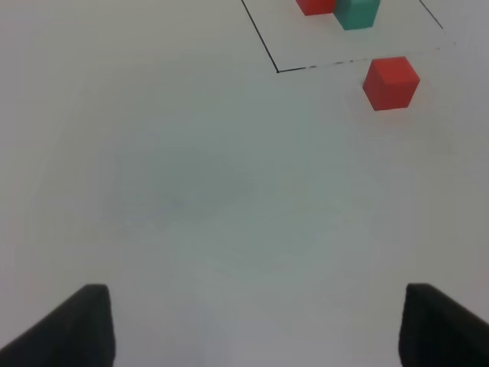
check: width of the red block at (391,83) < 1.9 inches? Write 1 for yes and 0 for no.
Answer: 0
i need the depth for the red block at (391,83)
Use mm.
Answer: 484 millimetres
